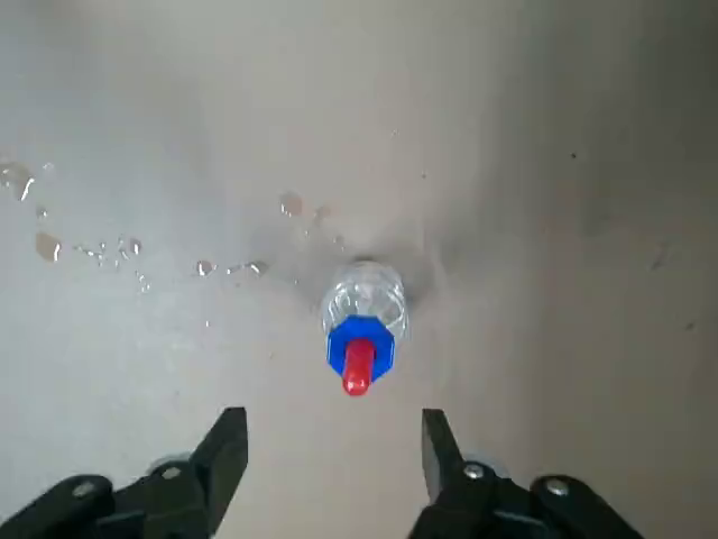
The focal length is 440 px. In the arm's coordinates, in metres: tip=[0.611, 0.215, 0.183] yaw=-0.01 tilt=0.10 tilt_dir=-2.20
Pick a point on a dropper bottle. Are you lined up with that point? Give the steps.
Dropper bottle: at (362, 313)
Spot straight below the gripper: (349, 362)
Error right in the picture ≈ 0.004 m
Error up in the picture ≈ 0.013 m
Picture right, in the arm's axes = (cos(yaw), sin(yaw)) = (cos(-0.01), sin(-0.01)) = (1.000, -0.010)
Picture up, in the arm's axes = (-sin(yaw), cos(yaw)) = (0.010, 1.000)
Move = error right × picture right + error up × picture up = 0.004 × (1.000, -0.010) + 0.013 × (0.010, 1.000) = (0.004, 0.013) m
New position = tip + move = (0.611, 0.215) + (0.004, 0.013) = (0.615, 0.228) m
Distance to move = √(0.004² + 0.013²) = 0.014 m
Lined up (within 0.02 m)? 0.014 < 0.02, so yes
